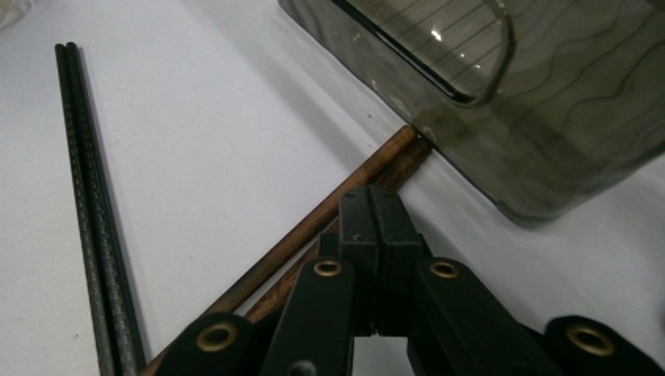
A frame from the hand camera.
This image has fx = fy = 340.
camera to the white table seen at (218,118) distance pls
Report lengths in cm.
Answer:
Close to 13.8 cm.
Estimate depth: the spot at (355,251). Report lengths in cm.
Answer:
Maybe 6.9 cm.
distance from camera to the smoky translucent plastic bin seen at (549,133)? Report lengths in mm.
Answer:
Depth: 75 mm.
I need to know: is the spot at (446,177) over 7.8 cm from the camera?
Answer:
Yep.
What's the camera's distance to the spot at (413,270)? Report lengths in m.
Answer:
Roughly 0.068 m from the viewpoint.
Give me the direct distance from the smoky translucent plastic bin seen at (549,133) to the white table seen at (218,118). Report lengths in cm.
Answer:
My estimate is 11.4 cm.
